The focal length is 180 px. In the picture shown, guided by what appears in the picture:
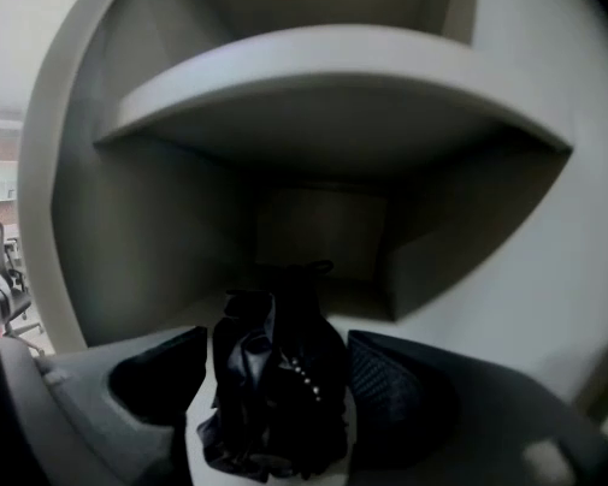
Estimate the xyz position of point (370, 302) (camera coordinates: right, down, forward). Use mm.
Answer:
(121, 106, 318)

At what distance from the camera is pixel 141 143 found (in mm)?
97

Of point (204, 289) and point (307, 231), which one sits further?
point (307, 231)

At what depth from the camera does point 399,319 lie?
9.81 inches

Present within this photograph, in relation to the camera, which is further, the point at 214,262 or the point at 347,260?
the point at 347,260

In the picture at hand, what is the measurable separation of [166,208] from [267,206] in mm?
287

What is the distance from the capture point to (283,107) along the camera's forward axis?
7.7 cm

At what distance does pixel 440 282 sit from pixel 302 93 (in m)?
0.205

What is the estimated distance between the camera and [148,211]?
118mm

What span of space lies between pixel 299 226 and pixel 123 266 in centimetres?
35.4

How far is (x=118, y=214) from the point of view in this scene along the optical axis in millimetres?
88

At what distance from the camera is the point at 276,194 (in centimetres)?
41.3

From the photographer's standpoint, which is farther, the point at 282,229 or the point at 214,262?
the point at 282,229

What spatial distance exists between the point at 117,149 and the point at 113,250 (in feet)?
0.240

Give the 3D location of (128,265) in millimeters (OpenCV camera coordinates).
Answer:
(-134, 18, 101)

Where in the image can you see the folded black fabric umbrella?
(270, 408)

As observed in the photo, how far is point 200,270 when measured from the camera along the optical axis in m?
0.216

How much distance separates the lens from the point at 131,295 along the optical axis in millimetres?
106
